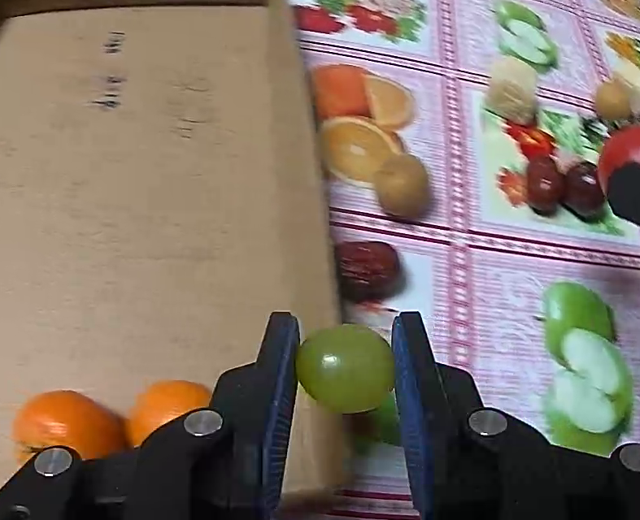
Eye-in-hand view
Please identify which of the shallow brown cardboard tray at column 84, row 185 and the round green grape at column 344, row 368 is nearest the camera.
Pretty sure it's the round green grape.
Please identify which of the spot at column 210, row 29 and the spot at column 199, row 117 is nearest the camera.
Pretty sure it's the spot at column 199, row 117.
Please identify which of the spot at column 170, row 480 and the spot at column 465, row 223 is nearest the camera.
Pretty sure it's the spot at column 170, row 480.
Please identify which of the spot at column 607, row 223 and the spot at column 58, row 262 is nearest the camera.
Pretty sure it's the spot at column 58, row 262.
What distance is the spot at column 119, row 216 from the camera at?
8.2 inches.
Calculate the distance from the spot at column 170, row 480 to the round green grape at column 344, row 368.
Looks like 2.1 inches.
